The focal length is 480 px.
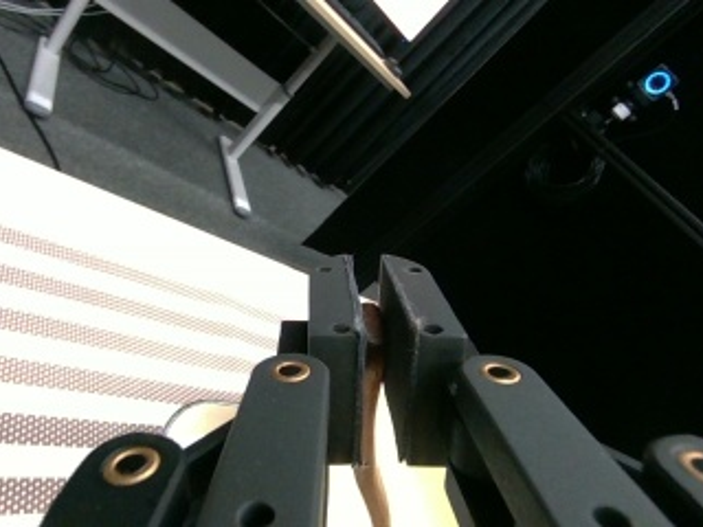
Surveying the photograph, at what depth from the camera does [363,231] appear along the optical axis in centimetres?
165.7

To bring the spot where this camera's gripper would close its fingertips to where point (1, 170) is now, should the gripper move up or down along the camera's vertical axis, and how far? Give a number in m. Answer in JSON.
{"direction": "up", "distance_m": 0.054}

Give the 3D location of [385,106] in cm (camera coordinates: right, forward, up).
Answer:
(17.2, 246.9, 80.9)

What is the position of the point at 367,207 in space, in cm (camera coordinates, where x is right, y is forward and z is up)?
(5.2, 159.2, 18.6)

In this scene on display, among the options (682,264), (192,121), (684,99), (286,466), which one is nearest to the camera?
(286,466)

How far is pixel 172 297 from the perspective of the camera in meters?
0.26

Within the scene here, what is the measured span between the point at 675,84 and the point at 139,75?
191.5 centimetres

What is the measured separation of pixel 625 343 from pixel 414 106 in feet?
5.48

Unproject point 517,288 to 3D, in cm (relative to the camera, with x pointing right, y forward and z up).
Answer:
(50.1, 148.1, -7.7)

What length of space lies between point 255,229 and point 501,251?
2.972ft

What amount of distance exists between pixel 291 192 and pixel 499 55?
4.117 feet

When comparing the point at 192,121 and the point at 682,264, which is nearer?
the point at 682,264

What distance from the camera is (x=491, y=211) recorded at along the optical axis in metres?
1.61

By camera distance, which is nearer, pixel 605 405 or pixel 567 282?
pixel 605 405

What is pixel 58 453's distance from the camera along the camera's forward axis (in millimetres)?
164

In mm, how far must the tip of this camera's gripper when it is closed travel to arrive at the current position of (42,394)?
141

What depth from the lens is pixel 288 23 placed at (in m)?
1.95

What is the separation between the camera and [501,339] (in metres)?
1.47

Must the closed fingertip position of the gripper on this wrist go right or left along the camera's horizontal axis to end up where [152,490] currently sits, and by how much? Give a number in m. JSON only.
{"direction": "left", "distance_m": 0.023}

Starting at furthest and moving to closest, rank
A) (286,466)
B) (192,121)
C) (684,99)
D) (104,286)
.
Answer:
(192,121) → (684,99) → (104,286) → (286,466)

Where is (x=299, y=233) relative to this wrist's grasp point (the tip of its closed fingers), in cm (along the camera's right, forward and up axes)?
(-23.4, 199.2, 13.9)

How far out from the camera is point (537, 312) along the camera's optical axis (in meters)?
1.42

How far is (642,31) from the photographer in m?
1.32

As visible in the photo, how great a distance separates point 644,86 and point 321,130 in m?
1.50

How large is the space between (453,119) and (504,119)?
16.6 cm

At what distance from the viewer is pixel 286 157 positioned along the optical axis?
2.54 m

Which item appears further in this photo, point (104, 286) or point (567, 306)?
point (567, 306)
